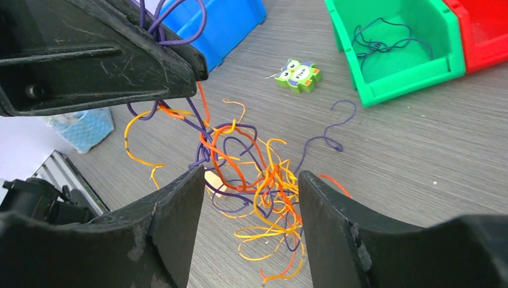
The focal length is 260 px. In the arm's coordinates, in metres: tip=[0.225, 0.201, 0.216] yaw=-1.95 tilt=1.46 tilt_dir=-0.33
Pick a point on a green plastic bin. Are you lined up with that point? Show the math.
Green plastic bin: pixel (394, 82)
Going straight down, the gripper lands at: (325, 244)
Gap right in the image: about 0.121 m
Gap up in the image: about 0.174 m
Image right, in the arm's axes = (cos(yaw), sin(yaw)) = (cos(-1.95), sin(-1.95)) = (-0.370, -0.929)
Image up, in the arm's axes = (-sin(yaw), cos(yaw)) = (0.929, -0.370)
Move = gap right * image right + gap up * image up = 0.121 * (-0.370, -0.929) + 0.174 * (0.929, -0.370) = (0.117, -0.177) m
Target = tip + move = (0.225, 0.201) + (0.117, -0.177) = (0.342, 0.024) m
Distance to move = sqrt(0.117^2 + (-0.177)^2) = 0.212 m
Lined up (within 0.02 m)? 0.212 >= 0.02, so no
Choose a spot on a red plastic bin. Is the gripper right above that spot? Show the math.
Red plastic bin: pixel (482, 15)
Going straight down, the gripper lands at: (325, 244)
Gap right in the image: about 0.264 m
Gap up in the image: about 0.285 m
Image right, in the arm's axes = (cos(yaw), sin(yaw)) = (cos(-1.95), sin(-1.95)) = (-0.370, -0.929)
Image up, in the arm's axes = (-sin(yaw), cos(yaw)) = (0.929, -0.370)
Move = gap right * image right + gap up * image up = 0.264 * (-0.370, -0.929) + 0.285 * (0.929, -0.370) = (0.167, -0.351) m
Target = tip + move = (0.225, 0.201) + (0.167, -0.351) = (0.392, -0.150) m
Distance to move = sqrt(0.167^2 + (-0.351)^2) = 0.389 m
Lined up (within 0.02 m)? 0.389 >= 0.02, so no
